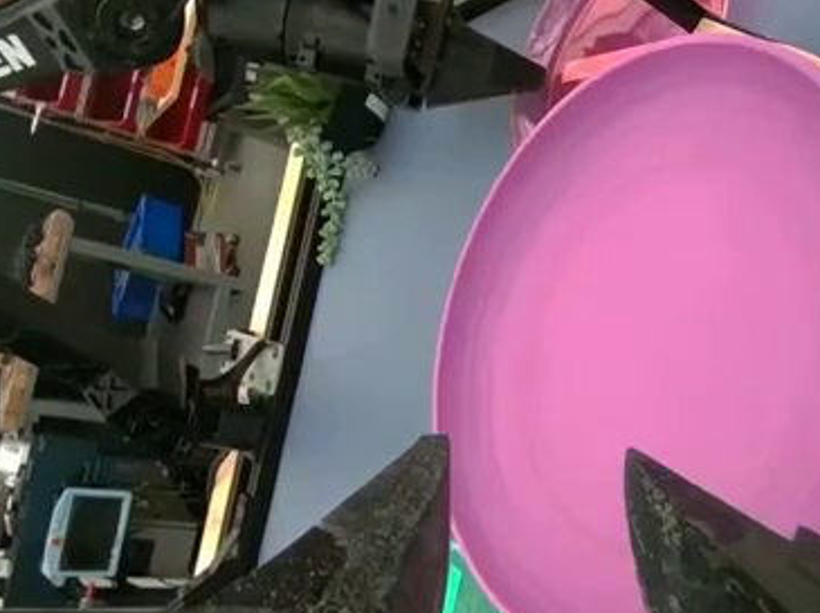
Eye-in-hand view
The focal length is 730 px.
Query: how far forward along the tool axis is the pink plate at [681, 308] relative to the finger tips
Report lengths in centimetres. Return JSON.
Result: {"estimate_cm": 13.2}
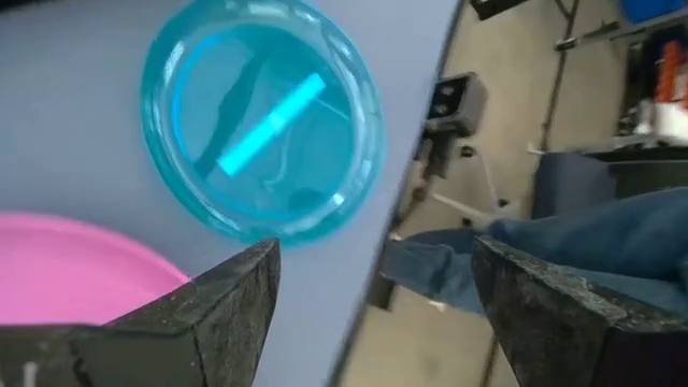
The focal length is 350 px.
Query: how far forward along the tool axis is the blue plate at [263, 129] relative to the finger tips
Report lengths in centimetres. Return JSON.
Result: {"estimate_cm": 11.6}
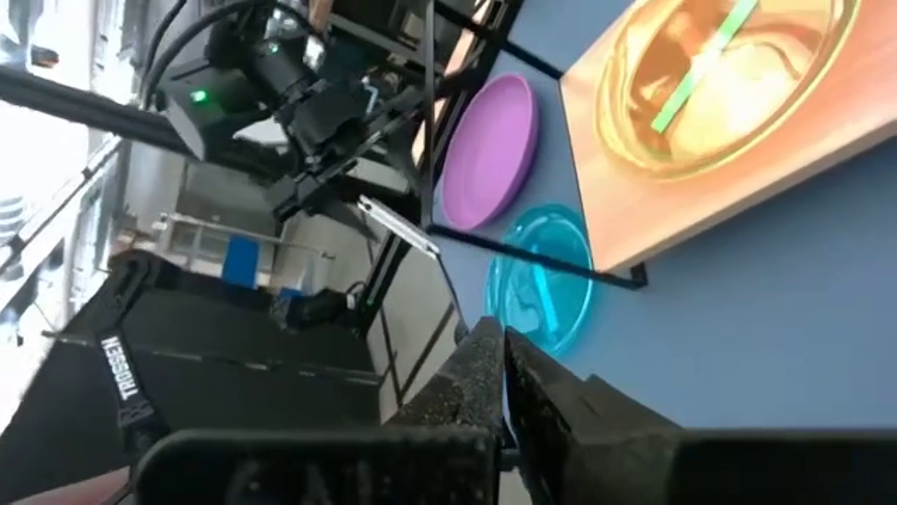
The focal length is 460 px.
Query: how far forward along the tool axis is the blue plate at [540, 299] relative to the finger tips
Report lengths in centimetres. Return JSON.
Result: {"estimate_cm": 28.9}
